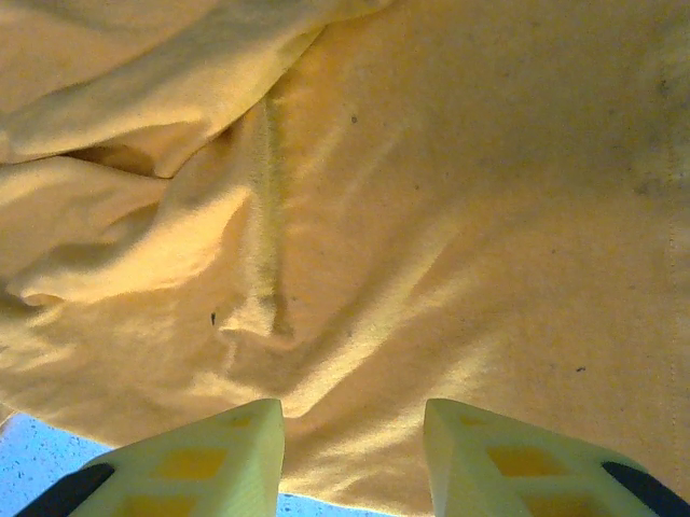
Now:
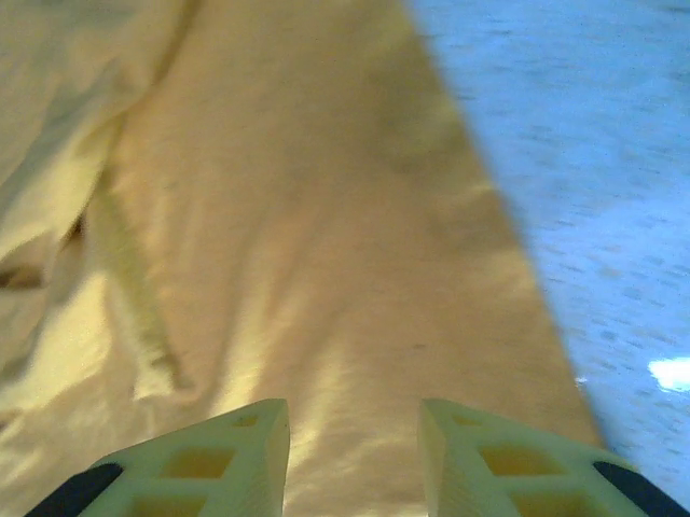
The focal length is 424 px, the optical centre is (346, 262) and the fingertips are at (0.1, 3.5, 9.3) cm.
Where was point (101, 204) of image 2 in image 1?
[265, 111]
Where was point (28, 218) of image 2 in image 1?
[188, 99]
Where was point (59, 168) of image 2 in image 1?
[253, 58]
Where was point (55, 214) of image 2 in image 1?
[220, 106]
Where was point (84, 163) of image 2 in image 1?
[276, 62]
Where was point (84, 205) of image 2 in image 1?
[250, 107]
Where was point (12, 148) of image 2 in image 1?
[164, 14]
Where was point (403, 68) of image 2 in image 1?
out of view
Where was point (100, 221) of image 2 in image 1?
[259, 130]
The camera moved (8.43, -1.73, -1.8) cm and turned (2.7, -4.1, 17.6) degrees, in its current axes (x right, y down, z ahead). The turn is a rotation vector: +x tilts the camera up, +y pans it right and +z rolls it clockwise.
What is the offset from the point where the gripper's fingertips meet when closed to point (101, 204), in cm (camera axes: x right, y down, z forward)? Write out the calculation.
Same point in image 1: (265, 111)
Lens distortion: small
Corrected for the turn = (265, 111) rotated by (-2.7, 4.1, -17.6) degrees = (259, 161)
Disparity in x = 259 - 101 = 158 px
Pixels from centre = 259 - 346 = -87 px
Depth = (focal length · move right - pixels from centre · move ahead) / disparity = (424 · 8.43 - (-87) · (-1.8)) / 158 = (3574.32 - 156.6) / 158 = 3417.72 / 158 = 21.6 cm
Right of the camera = (x - centre x) · depth / focal length = (101 - 346) · 21.6 / 424 = -12.5 cm
Down from the camera = (y - centre y) · depth / focal length = (204 - 262) · 21.6 / 424 = -3.0 cm
From the fingertips = (right, down, depth) - fingertips = (-12.5, -3.0, 21.6) - (0.1, 3.5, 9.3) = (-12.6, -6.5, 12.3) cm
If I closed now, would that point be between the fingertips? no
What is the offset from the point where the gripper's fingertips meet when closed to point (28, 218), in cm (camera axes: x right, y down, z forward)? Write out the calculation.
Same point in image 1: (188, 99)
Lens distortion: small
Corrected for the turn = (188, 99) rotated by (-2.7, 4.1, -17.6) degrees = (186, 174)
Disparity in x = 186 - 28 = 158 px
Pixels from centre = 186 - 346 = -160 px
Depth = (focal length · move right - pixels from centre · move ahead) / disparity = (424 · 8.43 - (-160) · (-1.8)) / 158 = (3574.32 - 288) / 158 = 3286.32 / 158 = 20.8 cm
Right of the camera ≈ -15.8 cm
Down from the camera ≈ -2.2 cm
From the fingertips = (right, down, depth) - fingertips = (-15.8, -2.2, 20.8) - (0.1, 3.5, 9.3) = (-15.9, -5.7, 11.5) cm
If I closed now, would that point be between the fingertips? no
